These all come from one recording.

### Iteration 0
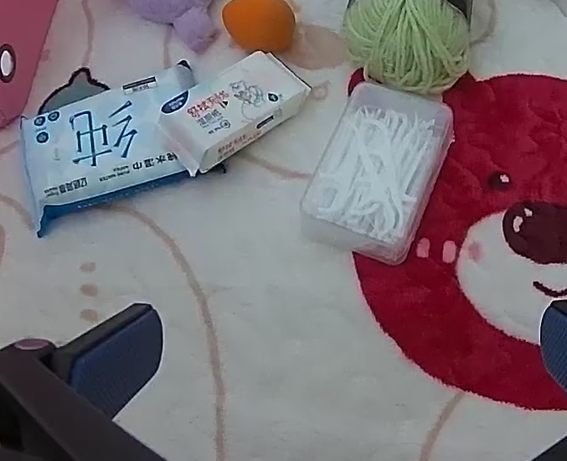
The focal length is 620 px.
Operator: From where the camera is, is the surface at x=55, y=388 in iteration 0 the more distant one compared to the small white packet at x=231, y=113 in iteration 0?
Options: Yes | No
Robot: No

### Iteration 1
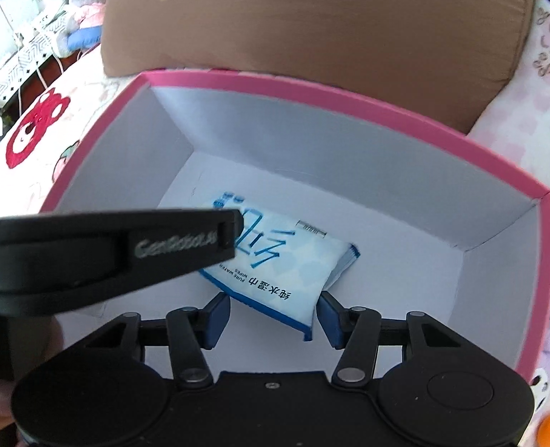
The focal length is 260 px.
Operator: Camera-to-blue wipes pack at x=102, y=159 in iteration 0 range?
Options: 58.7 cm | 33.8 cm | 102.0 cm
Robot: 33.8 cm

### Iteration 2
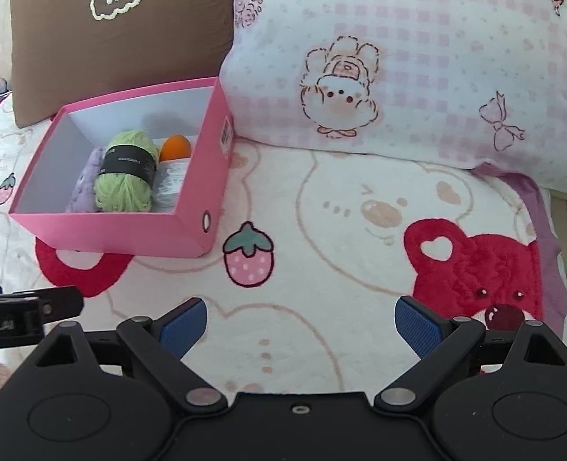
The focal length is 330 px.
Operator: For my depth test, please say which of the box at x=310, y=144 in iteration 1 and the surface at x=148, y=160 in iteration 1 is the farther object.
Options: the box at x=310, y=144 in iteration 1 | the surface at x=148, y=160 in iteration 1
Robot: the surface at x=148, y=160 in iteration 1
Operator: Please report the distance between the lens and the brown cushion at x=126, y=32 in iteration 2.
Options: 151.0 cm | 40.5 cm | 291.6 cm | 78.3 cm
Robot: 40.5 cm
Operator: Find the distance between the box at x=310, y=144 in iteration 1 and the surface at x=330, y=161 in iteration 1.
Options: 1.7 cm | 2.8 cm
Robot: 1.7 cm
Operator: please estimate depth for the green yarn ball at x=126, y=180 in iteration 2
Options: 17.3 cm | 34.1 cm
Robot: 34.1 cm
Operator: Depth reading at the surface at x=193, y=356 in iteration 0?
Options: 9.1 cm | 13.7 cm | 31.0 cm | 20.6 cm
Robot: 31.0 cm
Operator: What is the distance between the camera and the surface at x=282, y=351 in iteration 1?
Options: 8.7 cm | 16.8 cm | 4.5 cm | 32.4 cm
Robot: 16.8 cm
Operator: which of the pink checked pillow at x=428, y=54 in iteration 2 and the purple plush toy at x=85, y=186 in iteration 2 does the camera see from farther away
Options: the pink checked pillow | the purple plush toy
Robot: the purple plush toy
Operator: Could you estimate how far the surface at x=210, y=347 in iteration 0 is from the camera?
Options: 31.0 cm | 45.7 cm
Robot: 31.0 cm
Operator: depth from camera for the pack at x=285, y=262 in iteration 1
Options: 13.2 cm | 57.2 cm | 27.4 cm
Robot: 13.2 cm
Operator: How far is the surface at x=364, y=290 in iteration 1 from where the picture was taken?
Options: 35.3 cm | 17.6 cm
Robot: 17.6 cm
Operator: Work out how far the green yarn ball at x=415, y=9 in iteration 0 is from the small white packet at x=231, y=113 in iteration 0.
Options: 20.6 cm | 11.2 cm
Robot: 11.2 cm
